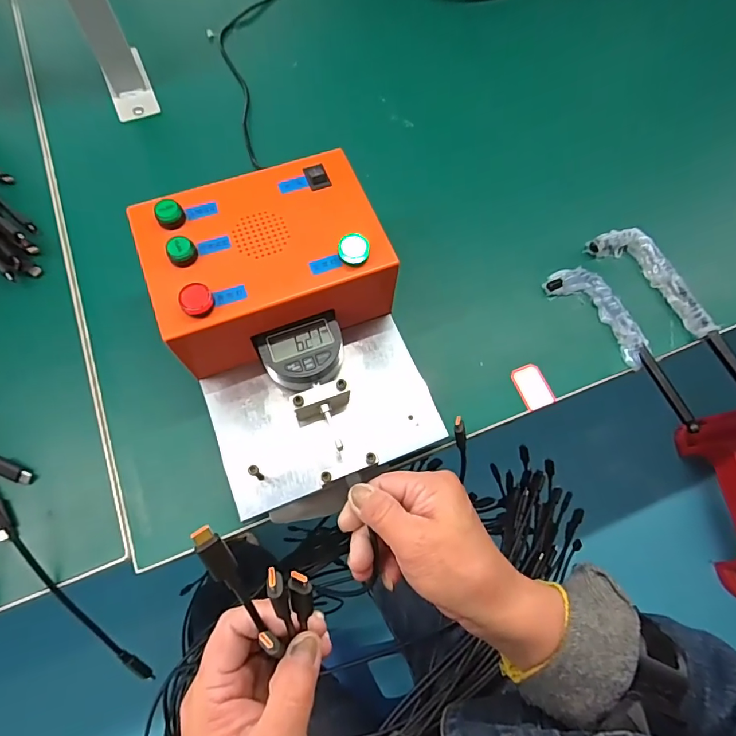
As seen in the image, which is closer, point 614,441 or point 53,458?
point 53,458

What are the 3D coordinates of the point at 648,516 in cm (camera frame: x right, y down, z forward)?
(82.5, 43.6, 133.3)

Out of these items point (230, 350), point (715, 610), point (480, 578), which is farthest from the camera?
point (715, 610)

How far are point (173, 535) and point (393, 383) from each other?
0.603ft

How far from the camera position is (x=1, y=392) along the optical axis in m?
0.34

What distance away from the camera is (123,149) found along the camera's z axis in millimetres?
437

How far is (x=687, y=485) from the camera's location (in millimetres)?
1205

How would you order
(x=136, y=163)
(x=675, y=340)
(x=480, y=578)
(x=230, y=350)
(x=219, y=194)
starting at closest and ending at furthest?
(x=480, y=578) → (x=219, y=194) → (x=230, y=350) → (x=675, y=340) → (x=136, y=163)

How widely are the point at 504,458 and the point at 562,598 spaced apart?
4.722ft

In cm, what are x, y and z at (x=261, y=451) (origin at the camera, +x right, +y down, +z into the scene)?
(-7.3, 5.7, 30.7)

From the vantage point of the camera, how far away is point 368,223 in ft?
0.97

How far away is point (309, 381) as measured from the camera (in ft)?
1.01

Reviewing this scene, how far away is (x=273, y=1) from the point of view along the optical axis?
1.709 feet

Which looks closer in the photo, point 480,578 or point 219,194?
point 480,578

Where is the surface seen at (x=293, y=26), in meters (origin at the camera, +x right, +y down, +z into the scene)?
(-0.084, -0.386, 0.511)

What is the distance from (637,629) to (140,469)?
330mm

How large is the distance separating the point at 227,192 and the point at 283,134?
7.50 inches

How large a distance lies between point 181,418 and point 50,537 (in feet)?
0.37

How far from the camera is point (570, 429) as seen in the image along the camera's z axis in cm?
149.3

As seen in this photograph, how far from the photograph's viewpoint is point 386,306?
1.121 feet

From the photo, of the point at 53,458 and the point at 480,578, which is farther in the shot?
the point at 53,458

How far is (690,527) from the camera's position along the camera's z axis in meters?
1.22

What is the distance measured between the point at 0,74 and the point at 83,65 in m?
0.09
